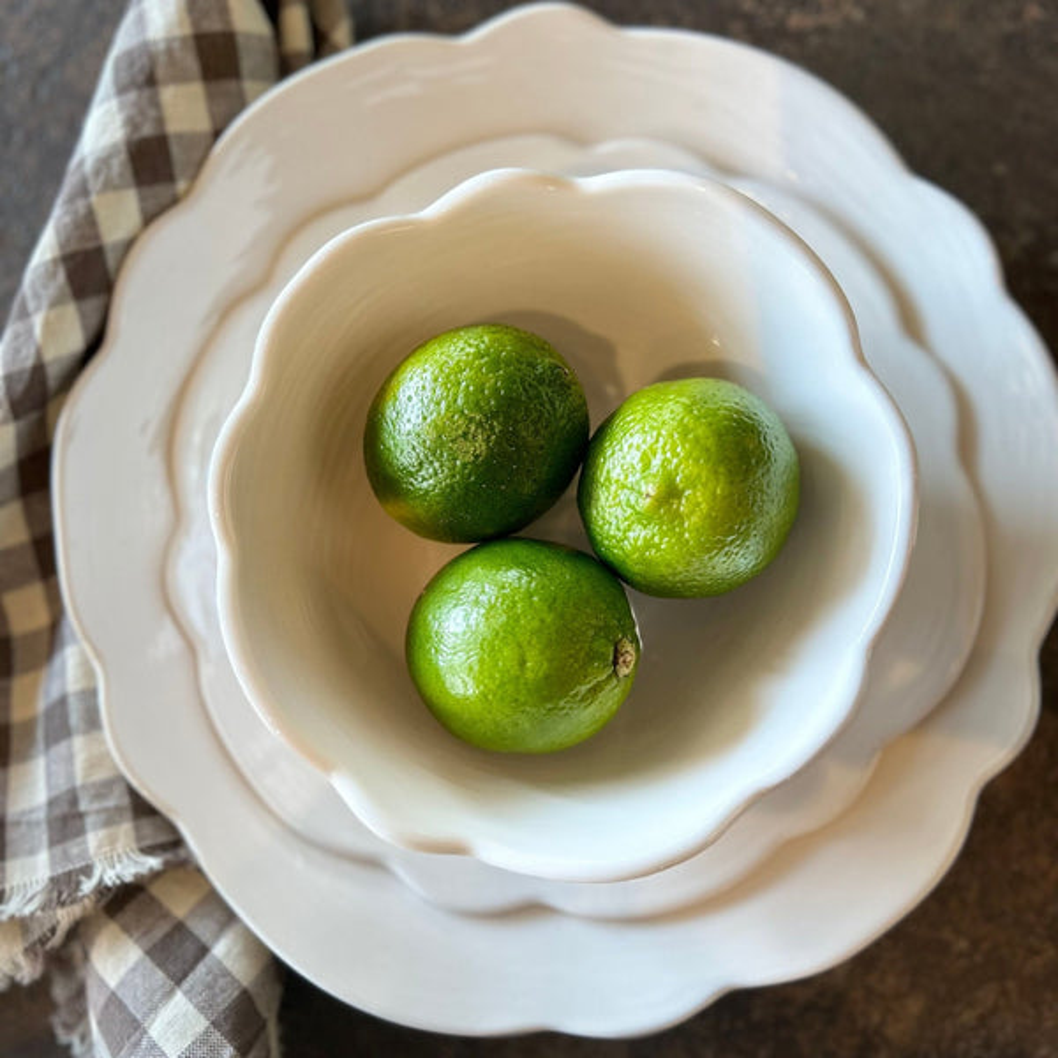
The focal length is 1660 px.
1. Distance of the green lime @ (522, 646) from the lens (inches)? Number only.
15.0
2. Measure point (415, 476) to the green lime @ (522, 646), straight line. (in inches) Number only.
1.9
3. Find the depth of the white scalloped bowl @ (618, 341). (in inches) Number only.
17.1
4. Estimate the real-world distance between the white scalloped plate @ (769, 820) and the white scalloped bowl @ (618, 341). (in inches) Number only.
5.1
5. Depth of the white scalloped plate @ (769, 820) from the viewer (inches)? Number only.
16.8
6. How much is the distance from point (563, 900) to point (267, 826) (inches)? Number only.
3.2
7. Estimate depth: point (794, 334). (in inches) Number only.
15.8
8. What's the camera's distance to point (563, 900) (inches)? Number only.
17.1
